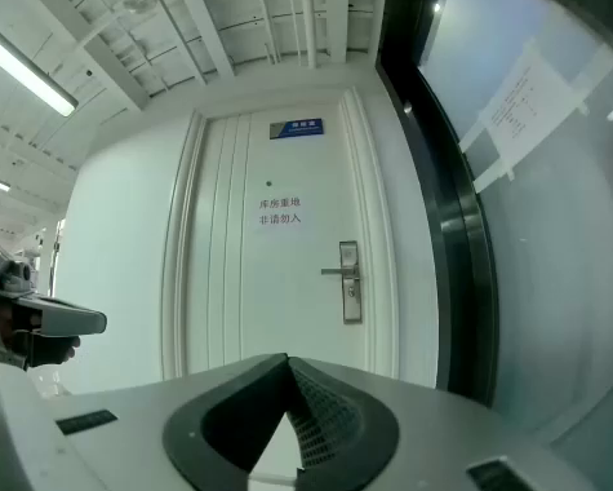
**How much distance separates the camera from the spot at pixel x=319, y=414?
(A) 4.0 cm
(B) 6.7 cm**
(B)

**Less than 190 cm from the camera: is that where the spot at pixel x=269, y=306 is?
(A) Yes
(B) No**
(A)

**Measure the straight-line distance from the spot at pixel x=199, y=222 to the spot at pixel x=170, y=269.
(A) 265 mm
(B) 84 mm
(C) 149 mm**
(A)

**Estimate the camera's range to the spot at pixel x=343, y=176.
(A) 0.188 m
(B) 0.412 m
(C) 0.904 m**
(C)

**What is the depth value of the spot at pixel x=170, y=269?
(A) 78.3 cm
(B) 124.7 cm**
(A)

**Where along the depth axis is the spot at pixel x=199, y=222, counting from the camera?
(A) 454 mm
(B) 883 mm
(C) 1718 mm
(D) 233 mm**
(B)

